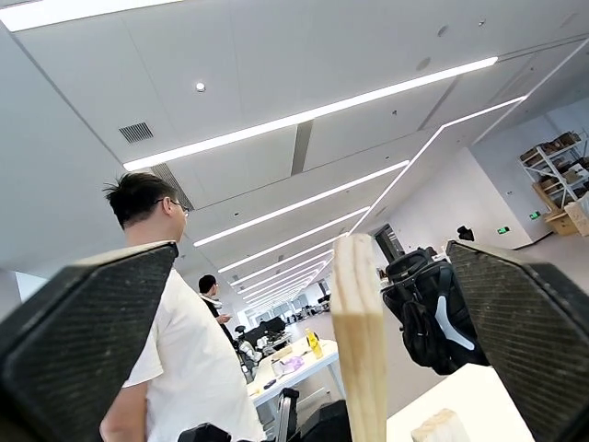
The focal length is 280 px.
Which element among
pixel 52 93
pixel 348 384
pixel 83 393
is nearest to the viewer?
pixel 83 393

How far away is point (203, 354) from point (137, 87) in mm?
1878

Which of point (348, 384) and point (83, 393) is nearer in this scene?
point (83, 393)

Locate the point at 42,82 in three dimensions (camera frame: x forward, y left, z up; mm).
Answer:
(1597, 1521, 880)

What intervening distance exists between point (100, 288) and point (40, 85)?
2.312 metres

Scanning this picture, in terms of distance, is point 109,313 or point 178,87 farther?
point 178,87

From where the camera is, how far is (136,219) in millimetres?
857

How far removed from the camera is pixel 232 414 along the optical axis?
31.24 inches

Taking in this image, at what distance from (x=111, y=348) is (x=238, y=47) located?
2289mm

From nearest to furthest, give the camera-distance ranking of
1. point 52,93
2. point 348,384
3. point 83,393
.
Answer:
point 83,393
point 348,384
point 52,93

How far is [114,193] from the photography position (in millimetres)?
870

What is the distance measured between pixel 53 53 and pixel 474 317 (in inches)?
88.24

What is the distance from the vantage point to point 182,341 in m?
0.773

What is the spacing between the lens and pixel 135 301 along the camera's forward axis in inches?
3.05

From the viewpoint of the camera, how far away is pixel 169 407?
71.8 centimetres

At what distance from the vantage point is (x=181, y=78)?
6.353 feet

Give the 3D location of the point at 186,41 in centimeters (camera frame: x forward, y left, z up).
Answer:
(173.7, 73.6, 119.3)

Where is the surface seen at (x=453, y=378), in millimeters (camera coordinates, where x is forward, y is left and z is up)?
(768, -406, -396)

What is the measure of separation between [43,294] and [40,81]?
90.60 inches

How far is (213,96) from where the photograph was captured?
7.102ft

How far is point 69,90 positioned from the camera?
5.579ft

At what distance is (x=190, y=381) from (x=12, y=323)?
0.830 meters

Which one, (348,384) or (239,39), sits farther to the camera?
(239,39)
